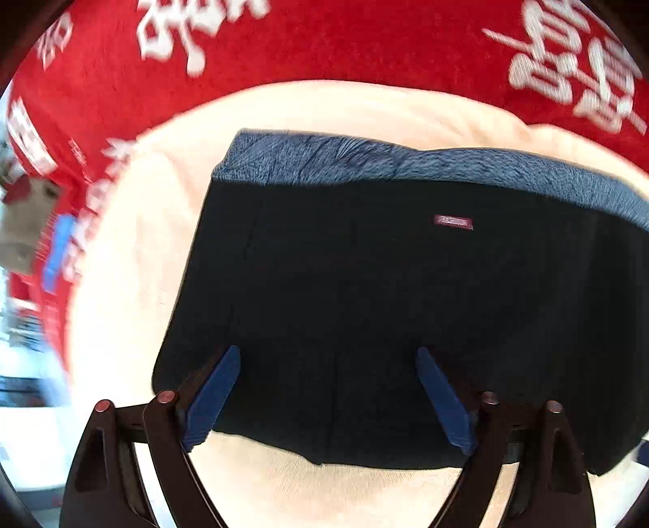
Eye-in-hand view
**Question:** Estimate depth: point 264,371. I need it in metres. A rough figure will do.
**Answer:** It's about 0.13 metres away.

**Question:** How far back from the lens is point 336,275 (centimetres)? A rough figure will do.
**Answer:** Looks like 14 centimetres.

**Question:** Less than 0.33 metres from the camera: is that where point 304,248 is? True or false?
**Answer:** True.

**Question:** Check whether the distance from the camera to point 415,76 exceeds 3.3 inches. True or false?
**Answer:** True.

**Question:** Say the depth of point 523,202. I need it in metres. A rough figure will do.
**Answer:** Around 0.13 metres.

